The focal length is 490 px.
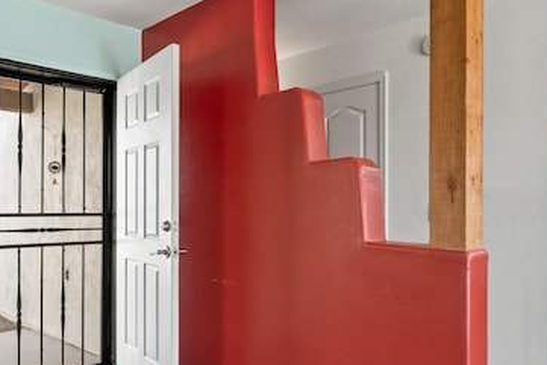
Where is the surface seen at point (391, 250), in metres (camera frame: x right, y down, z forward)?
(0.49, 0.28, 2.00)

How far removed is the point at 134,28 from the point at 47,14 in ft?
1.97

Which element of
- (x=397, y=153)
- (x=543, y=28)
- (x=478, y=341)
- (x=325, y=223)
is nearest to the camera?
(x=478, y=341)

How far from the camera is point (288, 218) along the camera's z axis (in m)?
2.47

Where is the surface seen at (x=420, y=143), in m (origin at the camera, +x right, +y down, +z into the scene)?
(0.99, -0.26, 3.30)

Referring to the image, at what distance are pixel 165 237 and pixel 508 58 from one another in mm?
2212

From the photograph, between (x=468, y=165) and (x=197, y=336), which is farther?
(x=197, y=336)

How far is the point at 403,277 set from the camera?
1956 millimetres

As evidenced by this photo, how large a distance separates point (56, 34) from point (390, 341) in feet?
8.87

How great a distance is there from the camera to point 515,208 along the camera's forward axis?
2.81 meters

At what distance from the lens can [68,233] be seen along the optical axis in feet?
13.7

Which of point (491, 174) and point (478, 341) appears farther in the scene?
point (491, 174)

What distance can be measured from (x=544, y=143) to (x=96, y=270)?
10.5 ft

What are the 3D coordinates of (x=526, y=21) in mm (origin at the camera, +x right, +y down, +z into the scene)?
(1434, -906, 2804)

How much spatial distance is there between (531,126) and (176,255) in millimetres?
2096

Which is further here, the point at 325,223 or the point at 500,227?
the point at 500,227

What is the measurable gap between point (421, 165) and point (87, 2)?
93.4 inches

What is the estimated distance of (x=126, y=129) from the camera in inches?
128

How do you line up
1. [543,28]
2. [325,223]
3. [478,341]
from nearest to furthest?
1. [478,341]
2. [325,223]
3. [543,28]

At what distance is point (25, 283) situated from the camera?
4.73 metres

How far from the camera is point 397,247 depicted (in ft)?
6.54

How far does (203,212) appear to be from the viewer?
9.94ft

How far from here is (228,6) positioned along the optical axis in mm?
2867
